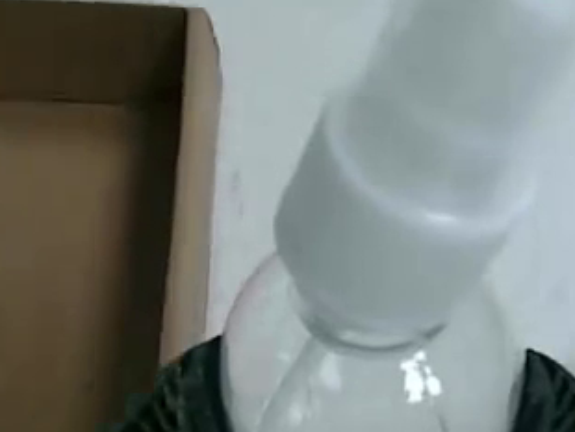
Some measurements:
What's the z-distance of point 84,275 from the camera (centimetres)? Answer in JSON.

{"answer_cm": 29.6}

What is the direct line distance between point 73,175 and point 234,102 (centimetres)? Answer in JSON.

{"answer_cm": 6.8}

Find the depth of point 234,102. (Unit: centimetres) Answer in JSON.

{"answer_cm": 33.8}

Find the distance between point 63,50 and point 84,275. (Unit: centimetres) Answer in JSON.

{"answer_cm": 8.0}

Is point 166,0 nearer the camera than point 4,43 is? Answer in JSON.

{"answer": false}

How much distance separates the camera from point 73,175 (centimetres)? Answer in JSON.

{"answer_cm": 31.7}

